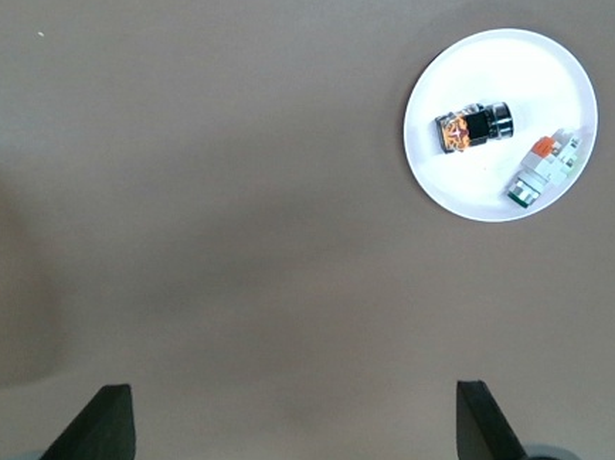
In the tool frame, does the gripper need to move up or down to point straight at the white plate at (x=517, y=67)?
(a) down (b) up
(b)
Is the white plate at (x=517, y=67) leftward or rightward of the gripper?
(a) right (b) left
(a)
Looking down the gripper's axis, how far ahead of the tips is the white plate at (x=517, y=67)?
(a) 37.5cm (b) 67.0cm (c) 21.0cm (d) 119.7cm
(a)
